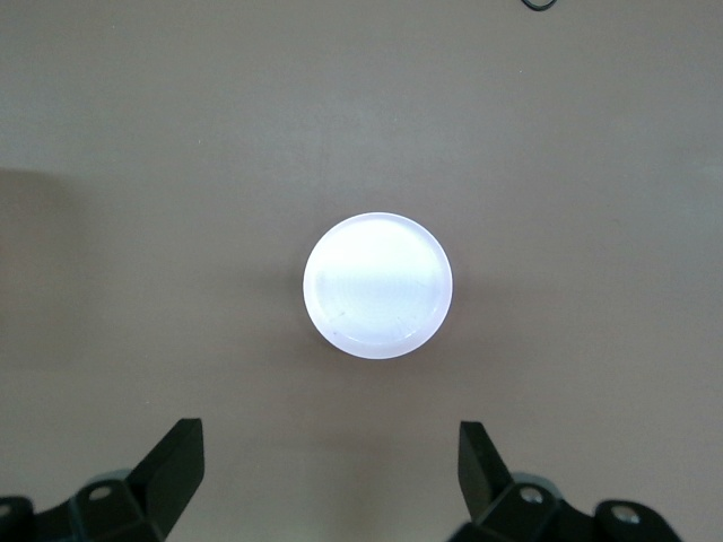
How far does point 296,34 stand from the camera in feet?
1.684

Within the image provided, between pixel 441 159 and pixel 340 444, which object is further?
pixel 340 444

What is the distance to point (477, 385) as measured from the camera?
0.582 meters

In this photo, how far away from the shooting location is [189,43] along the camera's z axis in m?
0.515

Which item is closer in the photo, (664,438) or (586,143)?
(586,143)

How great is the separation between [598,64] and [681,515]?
620mm

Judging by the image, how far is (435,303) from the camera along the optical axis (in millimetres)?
556

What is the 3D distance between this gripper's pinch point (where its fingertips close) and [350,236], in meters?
0.394

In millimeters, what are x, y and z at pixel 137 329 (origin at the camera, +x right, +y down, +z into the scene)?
(-298, 74, 570)

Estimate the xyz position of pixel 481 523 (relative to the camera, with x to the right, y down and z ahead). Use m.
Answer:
(0.025, 0.053, 0.092)

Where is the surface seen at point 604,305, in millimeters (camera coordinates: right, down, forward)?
(312, 42, 564)

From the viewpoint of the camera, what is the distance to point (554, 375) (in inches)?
22.81

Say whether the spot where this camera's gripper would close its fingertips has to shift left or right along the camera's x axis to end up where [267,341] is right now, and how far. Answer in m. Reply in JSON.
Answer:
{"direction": "left", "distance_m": 0.117}

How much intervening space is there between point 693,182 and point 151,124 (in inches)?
26.46

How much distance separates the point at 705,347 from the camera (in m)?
0.573

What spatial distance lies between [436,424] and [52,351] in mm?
522

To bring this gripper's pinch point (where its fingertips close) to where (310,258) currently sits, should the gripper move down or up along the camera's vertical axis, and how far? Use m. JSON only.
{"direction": "up", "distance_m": 0.078}

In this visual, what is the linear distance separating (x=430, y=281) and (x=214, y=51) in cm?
38.2

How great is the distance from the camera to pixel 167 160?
0.537 m

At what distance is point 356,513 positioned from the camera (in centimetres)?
61.2

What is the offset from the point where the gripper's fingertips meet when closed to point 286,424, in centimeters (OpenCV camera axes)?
(-9.5, 14.5, 42.7)

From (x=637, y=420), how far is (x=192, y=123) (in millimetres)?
698

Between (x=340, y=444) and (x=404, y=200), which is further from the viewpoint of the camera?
(x=340, y=444)

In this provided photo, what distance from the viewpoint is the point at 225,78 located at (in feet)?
1.710

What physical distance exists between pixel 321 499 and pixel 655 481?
466mm
